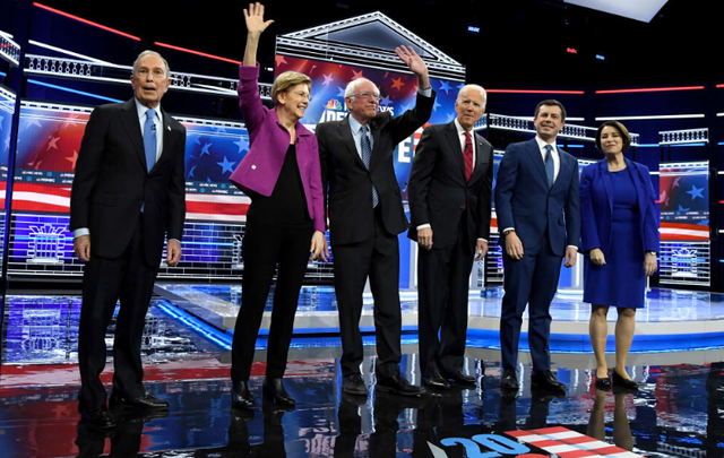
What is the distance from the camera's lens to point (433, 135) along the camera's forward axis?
9.78 ft

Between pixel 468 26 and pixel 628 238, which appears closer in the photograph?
pixel 628 238

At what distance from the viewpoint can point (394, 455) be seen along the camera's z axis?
74.0 inches

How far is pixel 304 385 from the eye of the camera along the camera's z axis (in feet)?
9.59

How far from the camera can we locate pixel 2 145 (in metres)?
7.52

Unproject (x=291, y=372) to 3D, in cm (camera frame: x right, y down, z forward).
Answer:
(-42, 85, 326)

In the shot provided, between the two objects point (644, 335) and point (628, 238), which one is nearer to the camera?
point (628, 238)

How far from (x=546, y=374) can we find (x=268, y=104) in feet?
30.5

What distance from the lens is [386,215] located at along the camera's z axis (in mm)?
2740

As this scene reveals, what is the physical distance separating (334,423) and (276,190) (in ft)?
3.31

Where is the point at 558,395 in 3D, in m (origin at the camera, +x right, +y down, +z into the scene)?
(1.02, 0.86, 2.87)

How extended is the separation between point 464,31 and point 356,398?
12215mm

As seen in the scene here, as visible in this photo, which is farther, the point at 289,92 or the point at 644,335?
the point at 644,335

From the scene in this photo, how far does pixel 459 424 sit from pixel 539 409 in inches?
20.3

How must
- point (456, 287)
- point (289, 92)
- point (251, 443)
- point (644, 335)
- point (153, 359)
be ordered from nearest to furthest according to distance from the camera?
point (251, 443), point (289, 92), point (456, 287), point (153, 359), point (644, 335)

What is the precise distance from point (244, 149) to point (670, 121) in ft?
33.9

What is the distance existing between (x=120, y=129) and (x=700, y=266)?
13592mm

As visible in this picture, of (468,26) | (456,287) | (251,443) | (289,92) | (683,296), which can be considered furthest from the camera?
(468,26)

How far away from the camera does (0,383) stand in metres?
2.74

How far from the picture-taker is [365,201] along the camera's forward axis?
2.70 metres

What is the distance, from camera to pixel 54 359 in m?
3.46

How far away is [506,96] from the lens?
575 inches

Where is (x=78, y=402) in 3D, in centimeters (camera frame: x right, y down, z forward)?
(-120, 73, 235)
